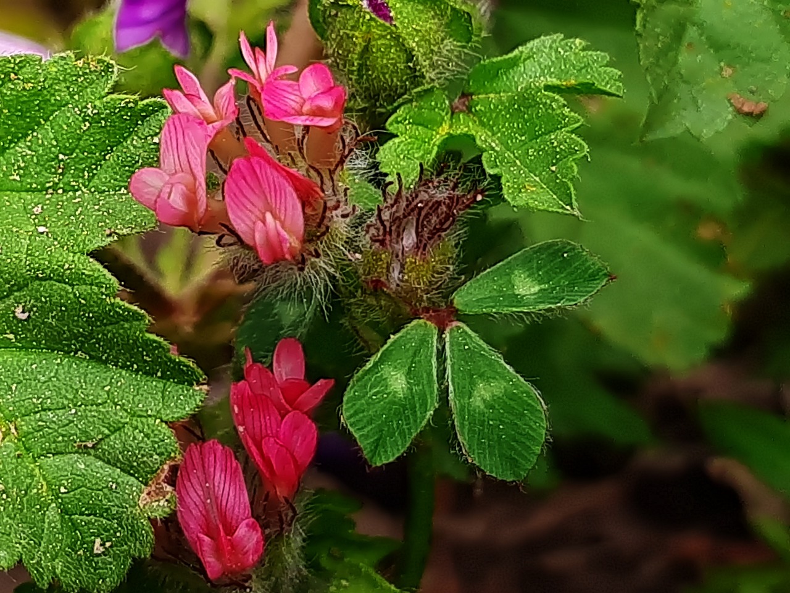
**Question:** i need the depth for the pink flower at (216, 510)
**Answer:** 106 mm.

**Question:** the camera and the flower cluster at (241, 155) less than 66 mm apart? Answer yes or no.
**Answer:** No.

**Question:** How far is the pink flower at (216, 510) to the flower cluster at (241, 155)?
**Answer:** 24 mm.

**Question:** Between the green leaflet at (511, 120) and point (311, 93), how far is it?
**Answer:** 15 mm.

